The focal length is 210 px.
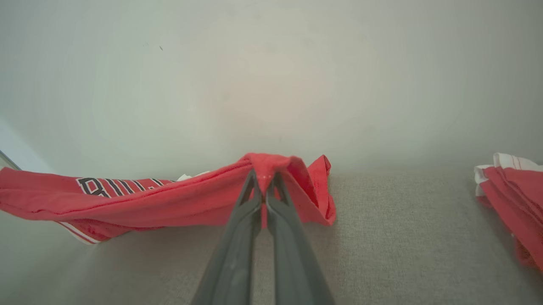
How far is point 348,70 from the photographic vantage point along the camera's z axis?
1.149ft

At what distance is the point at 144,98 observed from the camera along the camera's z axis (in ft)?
1.656

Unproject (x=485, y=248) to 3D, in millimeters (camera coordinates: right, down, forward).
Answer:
(196, 74, 180)

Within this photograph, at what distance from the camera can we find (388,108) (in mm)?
369

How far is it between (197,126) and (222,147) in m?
0.078

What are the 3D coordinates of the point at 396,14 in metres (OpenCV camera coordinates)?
(0.180, -0.223, 0.290)

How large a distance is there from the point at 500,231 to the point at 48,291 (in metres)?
0.591

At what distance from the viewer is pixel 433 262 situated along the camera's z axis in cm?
18.4

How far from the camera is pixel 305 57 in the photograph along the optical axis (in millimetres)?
357

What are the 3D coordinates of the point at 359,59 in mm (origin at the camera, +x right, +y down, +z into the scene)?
(144, -179, 337)

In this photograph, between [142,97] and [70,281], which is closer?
[70,281]

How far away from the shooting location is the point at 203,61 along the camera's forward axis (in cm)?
41.0

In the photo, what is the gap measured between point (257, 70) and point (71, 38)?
0.472m

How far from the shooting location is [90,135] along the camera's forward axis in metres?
0.653

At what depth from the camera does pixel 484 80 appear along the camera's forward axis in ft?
0.997

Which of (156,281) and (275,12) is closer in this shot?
(156,281)

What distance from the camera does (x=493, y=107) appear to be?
1.051 ft

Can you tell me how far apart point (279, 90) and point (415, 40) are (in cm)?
22.8

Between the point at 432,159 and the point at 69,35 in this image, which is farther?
the point at 69,35

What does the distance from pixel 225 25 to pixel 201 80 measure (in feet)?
0.394

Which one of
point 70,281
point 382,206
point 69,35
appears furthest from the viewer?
point 69,35

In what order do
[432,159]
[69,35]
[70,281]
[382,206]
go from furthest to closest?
1. [69,35]
2. [432,159]
3. [70,281]
4. [382,206]

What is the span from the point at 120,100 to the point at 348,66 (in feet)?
1.837
